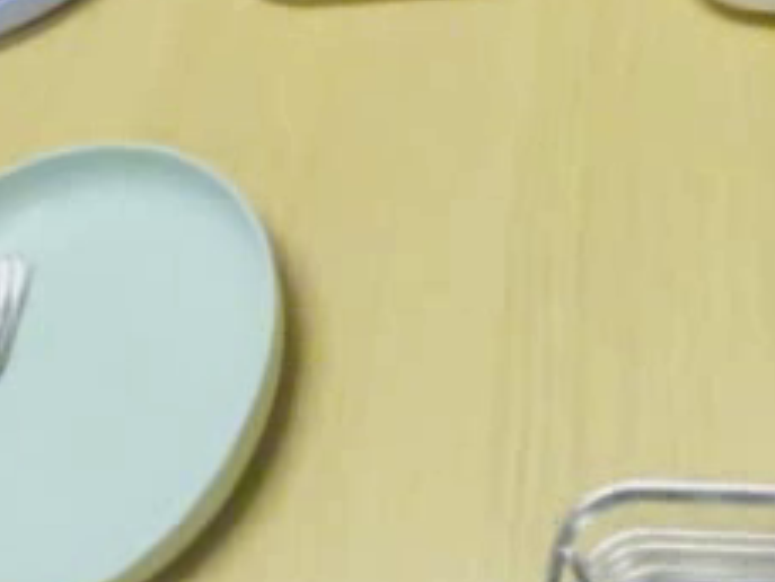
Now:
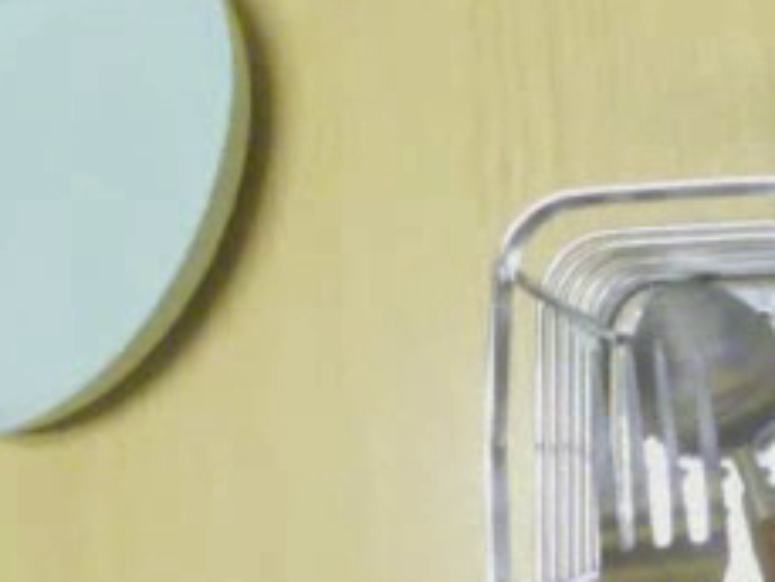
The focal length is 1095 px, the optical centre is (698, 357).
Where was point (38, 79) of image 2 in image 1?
[66, 293]
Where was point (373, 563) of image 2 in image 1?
out of view
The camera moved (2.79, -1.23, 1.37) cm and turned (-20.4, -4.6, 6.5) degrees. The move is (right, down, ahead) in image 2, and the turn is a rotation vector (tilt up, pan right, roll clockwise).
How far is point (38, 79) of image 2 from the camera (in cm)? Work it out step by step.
Match in image 1: (66, 293)
Lens distortion: too large to triangulate
Estimated depth ≈ 35.7 cm
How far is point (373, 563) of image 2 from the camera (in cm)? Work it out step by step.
Match in image 1: out of view, so can't triangulate
Estimated depth ≈ 31.3 cm
